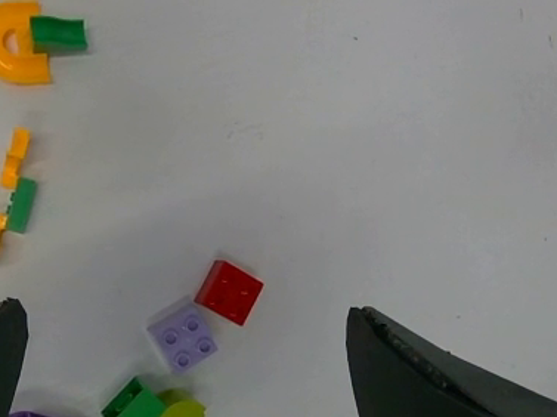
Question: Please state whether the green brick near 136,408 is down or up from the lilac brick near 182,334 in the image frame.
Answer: down

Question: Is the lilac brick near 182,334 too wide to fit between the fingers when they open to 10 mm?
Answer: yes

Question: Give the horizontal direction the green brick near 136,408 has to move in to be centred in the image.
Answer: right

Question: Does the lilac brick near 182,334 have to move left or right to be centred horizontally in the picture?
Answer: right

